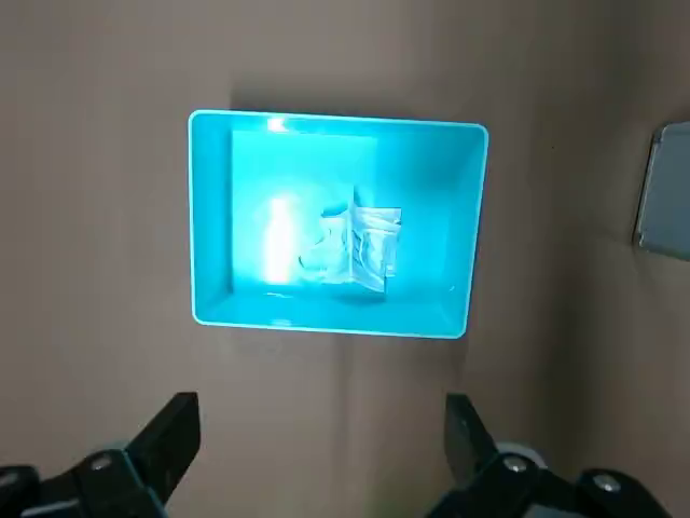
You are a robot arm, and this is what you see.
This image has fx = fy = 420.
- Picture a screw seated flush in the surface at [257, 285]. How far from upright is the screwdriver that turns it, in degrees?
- 1°
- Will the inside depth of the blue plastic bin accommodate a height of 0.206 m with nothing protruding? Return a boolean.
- False
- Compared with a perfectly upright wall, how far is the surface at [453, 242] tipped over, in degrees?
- 5°
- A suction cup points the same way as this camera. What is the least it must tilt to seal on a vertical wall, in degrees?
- 79°
